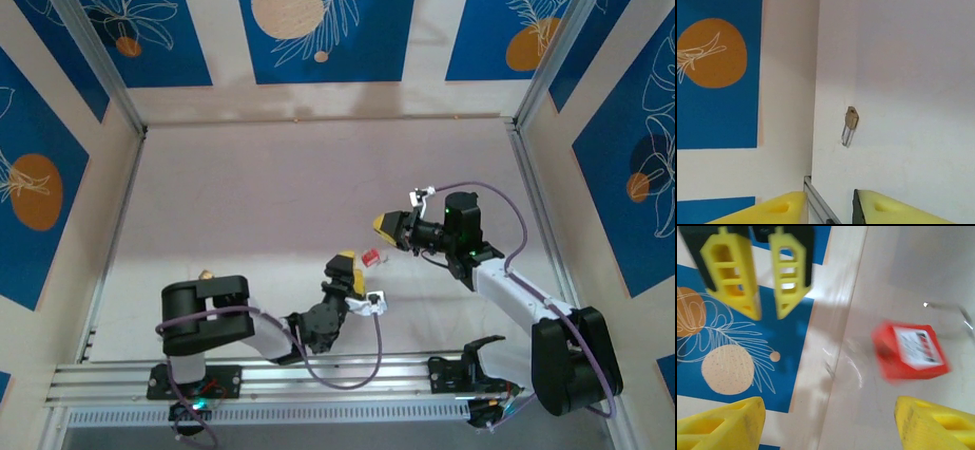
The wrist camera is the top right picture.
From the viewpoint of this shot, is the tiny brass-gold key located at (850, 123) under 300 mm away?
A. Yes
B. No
B. No
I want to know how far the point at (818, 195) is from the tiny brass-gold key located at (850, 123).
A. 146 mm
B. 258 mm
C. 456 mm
B. 258 mm
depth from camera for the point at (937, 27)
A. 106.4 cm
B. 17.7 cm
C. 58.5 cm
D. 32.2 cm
D. 32.2 cm
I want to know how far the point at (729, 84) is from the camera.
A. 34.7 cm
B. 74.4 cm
B. 74.4 cm
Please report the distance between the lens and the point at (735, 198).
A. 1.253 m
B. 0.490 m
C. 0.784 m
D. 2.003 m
C. 0.784 m
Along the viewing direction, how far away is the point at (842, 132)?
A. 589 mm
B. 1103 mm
A. 589 mm
